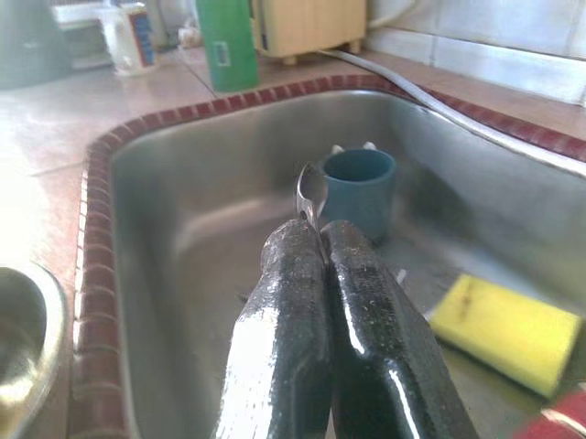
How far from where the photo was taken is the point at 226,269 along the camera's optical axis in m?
0.418

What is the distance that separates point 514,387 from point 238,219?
0.334 meters

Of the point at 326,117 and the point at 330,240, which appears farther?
the point at 326,117

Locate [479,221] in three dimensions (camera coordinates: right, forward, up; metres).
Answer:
(0.179, 0.356, -0.008)

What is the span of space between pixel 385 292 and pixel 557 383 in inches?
11.09

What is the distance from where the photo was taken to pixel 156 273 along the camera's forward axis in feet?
1.260

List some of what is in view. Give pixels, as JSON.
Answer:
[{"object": "spoon", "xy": [309, 189]}]

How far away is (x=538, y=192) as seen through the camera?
0.940ft

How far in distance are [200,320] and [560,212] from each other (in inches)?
12.77

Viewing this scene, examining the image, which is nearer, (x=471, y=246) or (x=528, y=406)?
(x=528, y=406)

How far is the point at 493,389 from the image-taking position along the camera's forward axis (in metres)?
0.285

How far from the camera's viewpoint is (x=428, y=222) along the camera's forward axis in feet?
1.372

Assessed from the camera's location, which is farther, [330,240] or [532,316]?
[532,316]

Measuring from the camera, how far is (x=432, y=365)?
5.7 centimetres

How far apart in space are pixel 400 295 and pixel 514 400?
0.282 m

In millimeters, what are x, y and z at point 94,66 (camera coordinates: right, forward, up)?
(-352, 644, 259)

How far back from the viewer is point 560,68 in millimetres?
335

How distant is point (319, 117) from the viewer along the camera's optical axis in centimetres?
47.0
